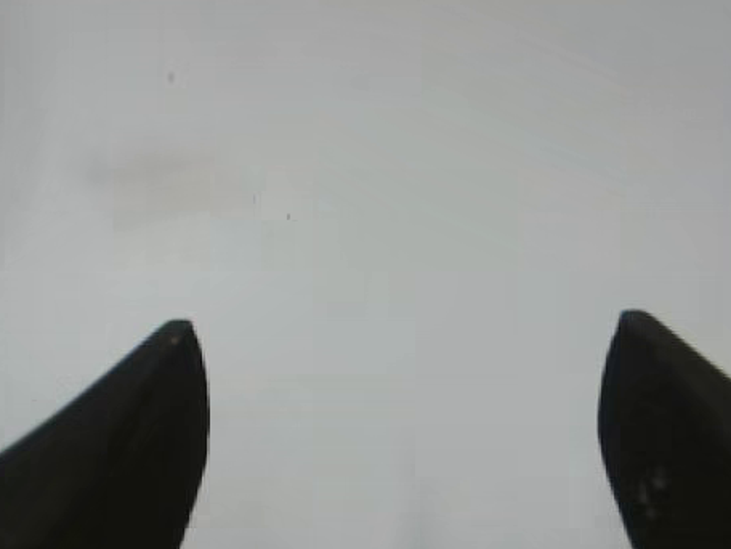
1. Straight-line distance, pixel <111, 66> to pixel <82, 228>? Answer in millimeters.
74 mm
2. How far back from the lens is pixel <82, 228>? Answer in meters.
0.323 m
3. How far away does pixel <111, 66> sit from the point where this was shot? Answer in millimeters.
343 mm
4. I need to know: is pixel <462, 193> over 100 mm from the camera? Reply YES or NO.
YES
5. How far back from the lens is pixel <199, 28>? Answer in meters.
0.350 m
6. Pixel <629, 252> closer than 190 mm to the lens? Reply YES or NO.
NO
